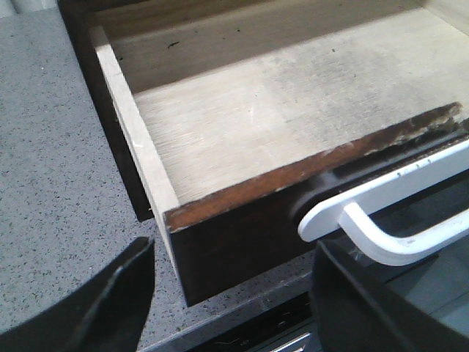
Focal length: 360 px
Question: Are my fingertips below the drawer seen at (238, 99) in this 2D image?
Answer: Yes.

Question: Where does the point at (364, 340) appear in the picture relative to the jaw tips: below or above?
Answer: In the picture, the point at (364, 340) is below the jaw tips.

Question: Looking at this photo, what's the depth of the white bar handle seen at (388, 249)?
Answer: About 14.7 cm.

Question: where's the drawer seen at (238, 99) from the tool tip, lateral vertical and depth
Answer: Go 0.6 cm right, 1.8 cm up and 18.3 cm forward.

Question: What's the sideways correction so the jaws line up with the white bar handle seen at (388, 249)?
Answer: Maybe 6.3 cm right.

